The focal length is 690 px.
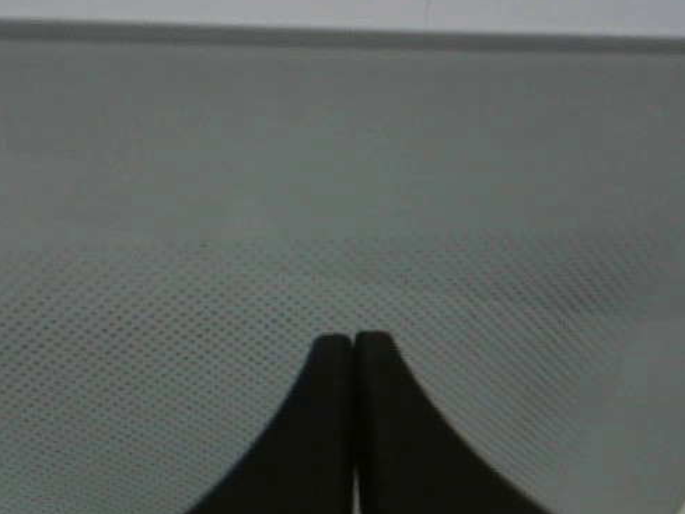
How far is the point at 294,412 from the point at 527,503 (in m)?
0.033

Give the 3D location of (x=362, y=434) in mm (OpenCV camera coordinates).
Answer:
(3, 26, 101)

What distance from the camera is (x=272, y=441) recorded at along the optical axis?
85 millimetres

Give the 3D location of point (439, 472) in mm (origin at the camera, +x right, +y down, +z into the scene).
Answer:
(11, 24, 76)

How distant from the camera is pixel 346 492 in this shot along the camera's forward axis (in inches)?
3.05

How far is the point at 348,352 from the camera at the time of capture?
0.111 m

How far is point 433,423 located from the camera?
3.47 inches

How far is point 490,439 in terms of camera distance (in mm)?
184

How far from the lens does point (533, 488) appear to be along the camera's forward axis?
201 mm

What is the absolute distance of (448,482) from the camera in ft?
0.243

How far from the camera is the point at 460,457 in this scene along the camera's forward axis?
0.080m

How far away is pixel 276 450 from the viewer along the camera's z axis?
0.082 m

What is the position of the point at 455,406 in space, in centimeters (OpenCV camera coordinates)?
(2.8, 3.8, 17.4)
